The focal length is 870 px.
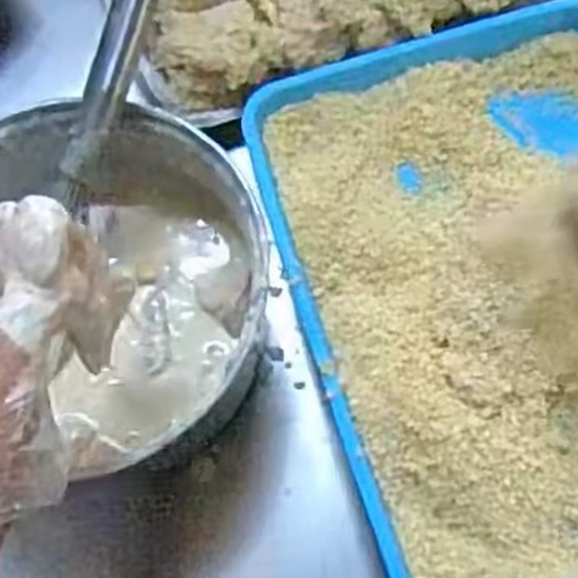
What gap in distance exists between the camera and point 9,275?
394 millimetres

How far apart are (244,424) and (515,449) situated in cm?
18.8

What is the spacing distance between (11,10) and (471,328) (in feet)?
1.58

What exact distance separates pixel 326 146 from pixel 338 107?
0.04 m

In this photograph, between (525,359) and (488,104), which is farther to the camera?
(488,104)

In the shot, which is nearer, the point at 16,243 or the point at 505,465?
the point at 16,243

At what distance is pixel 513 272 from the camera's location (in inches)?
23.16

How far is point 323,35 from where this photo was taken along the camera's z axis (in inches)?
25.55

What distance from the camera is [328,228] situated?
61.7 cm

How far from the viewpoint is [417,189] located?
64.6cm

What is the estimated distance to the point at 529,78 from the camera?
67.5 cm

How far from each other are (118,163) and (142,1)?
0.446 feet

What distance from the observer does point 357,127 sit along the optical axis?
0.65 m

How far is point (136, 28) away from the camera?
516mm

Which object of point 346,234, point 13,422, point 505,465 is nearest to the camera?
point 13,422

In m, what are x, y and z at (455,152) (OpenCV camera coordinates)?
(0.126, -0.103, 0.647)

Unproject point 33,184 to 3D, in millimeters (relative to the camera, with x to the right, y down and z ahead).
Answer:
(-163, -68, 566)

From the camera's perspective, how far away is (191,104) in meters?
0.66

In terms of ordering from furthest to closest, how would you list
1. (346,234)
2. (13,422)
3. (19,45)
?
(19,45) → (346,234) → (13,422)

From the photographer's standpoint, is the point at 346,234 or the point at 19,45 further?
the point at 19,45

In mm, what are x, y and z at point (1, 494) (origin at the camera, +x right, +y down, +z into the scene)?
(-112, 80, 356)

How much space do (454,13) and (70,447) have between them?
1.365 feet

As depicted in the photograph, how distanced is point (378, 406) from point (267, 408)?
0.310ft
